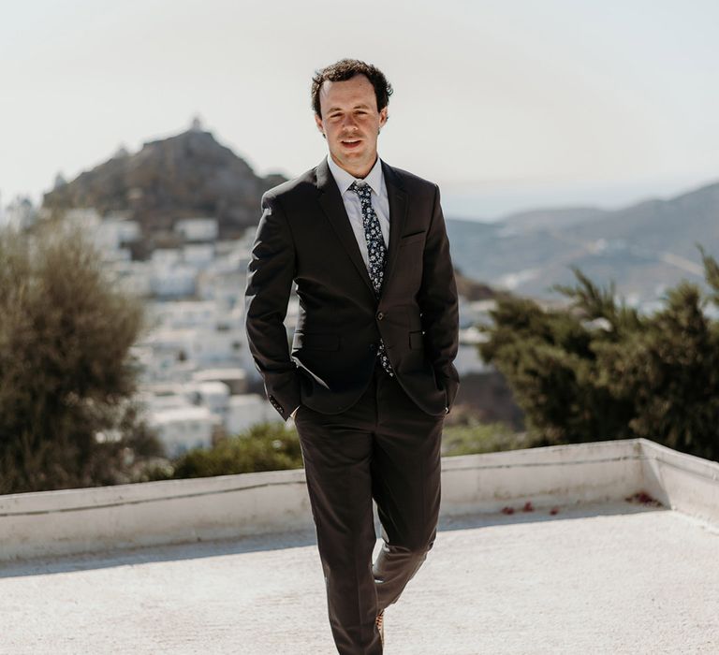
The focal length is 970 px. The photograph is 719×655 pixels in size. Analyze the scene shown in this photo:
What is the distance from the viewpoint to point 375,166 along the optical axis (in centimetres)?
246

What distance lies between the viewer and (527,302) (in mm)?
10062

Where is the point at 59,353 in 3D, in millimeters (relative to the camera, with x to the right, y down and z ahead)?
(-3009, 258, 9766)

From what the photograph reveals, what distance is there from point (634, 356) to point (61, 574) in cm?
467

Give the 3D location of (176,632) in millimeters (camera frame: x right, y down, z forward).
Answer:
(-555, 923, 2951)

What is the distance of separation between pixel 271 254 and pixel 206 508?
190cm

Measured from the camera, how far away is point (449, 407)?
2475 mm

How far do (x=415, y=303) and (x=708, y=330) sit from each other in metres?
4.99

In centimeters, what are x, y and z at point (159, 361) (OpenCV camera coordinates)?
(-984, 168, 4797)

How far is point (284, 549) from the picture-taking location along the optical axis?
12.4ft

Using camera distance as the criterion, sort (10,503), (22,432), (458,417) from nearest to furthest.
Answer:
(10,503) → (22,432) → (458,417)

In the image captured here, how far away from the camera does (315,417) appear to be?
236 cm

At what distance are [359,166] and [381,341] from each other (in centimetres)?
44

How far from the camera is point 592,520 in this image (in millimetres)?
4016

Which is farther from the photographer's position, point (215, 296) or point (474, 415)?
point (215, 296)

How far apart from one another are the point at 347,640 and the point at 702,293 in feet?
18.1

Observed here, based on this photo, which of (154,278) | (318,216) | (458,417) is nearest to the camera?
(318,216)

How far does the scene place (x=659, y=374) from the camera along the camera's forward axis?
271 inches

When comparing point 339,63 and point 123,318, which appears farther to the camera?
point 123,318

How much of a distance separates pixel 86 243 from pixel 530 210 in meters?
63.6

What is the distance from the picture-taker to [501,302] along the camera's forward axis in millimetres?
10031

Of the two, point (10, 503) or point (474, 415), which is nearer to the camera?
point (10, 503)

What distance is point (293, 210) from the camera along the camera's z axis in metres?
2.36
